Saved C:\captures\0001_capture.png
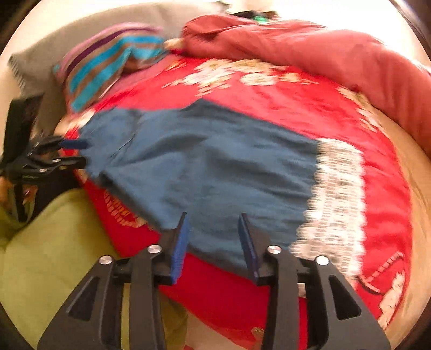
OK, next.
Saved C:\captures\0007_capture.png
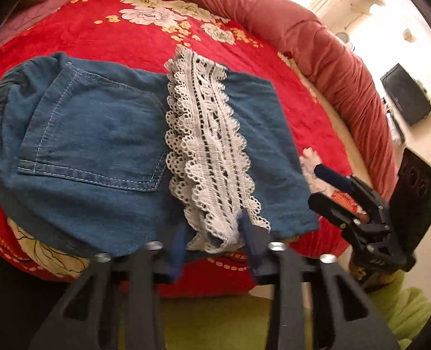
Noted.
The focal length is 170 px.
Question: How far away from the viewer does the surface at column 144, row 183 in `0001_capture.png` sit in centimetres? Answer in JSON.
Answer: {"value_cm": 19}

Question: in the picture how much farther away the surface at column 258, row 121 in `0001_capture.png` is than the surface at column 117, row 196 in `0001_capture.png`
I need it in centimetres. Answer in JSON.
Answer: {"value_cm": 5}

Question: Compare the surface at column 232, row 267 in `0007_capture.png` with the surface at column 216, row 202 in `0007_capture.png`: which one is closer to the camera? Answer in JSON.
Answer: {"value": "surface at column 216, row 202 in `0007_capture.png`"}

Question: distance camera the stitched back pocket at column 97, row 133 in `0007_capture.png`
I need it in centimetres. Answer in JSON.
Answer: {"value_cm": 9}

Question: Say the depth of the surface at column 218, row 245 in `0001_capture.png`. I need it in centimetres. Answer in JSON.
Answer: {"value_cm": 14}

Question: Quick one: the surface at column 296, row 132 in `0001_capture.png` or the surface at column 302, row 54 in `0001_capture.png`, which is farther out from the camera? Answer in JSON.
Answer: {"value": "surface at column 302, row 54 in `0001_capture.png`"}

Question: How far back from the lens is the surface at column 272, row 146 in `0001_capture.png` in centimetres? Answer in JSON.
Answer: {"value_cm": 22}

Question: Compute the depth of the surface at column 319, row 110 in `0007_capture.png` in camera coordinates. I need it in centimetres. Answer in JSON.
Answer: {"value_cm": 41}

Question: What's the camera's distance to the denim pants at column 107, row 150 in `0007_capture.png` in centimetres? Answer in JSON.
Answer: {"value_cm": 10}

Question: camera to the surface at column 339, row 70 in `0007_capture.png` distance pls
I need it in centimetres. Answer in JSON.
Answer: {"value_cm": 50}

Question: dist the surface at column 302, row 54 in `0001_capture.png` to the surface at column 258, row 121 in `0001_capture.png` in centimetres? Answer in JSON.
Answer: {"value_cm": 47}

